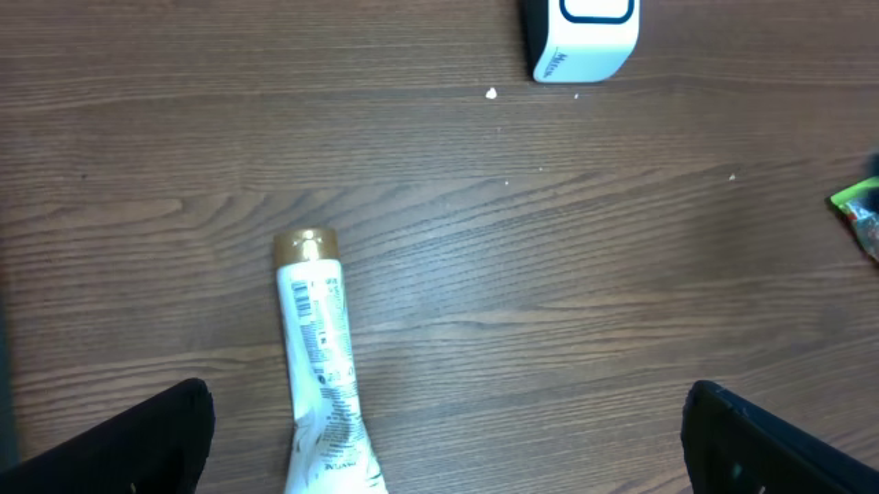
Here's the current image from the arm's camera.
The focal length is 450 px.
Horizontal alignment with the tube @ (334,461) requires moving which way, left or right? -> Left.
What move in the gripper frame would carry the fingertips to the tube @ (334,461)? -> 2.9 inches to the left, 7.6 inches down, 5.4 inches forward.
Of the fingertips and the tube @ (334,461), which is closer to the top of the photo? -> The fingertips.
